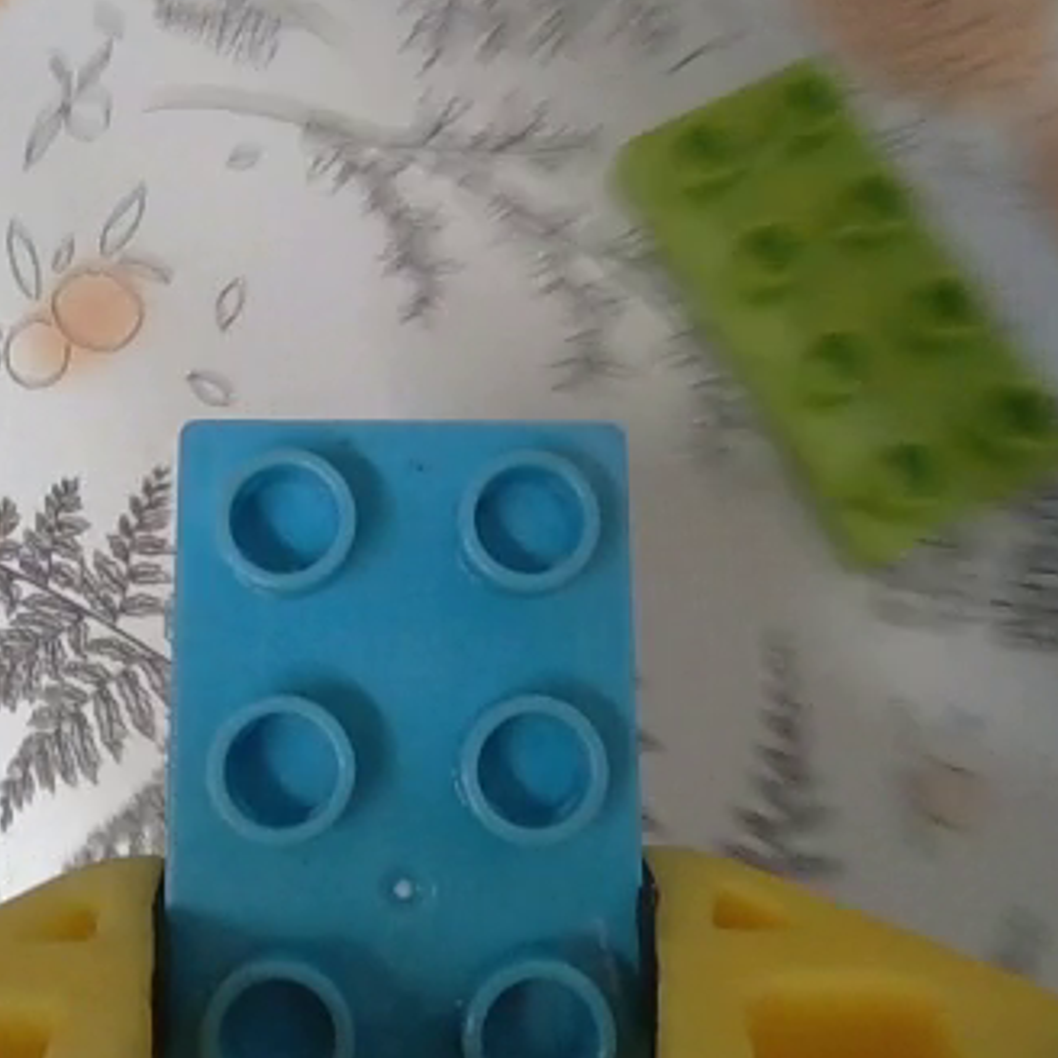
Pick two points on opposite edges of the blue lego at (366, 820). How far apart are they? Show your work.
Actual span ≈ 3.0 cm
Opposite edges: (172, 820), (637, 820)
Span in the image = 637 − 172 = 465 px
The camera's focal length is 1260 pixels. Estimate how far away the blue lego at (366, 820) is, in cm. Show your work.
Depth = focal length × actual span / span in the image = 1260 × 3.0 / 465 = 8.1 cm
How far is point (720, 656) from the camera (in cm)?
15.8
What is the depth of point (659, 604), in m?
0.160
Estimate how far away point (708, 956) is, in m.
0.074
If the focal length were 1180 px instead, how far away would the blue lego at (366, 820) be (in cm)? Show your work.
Depth = focal length × actual span / span in the image = 1180 × 3.0 / 465 = 7.6 cm
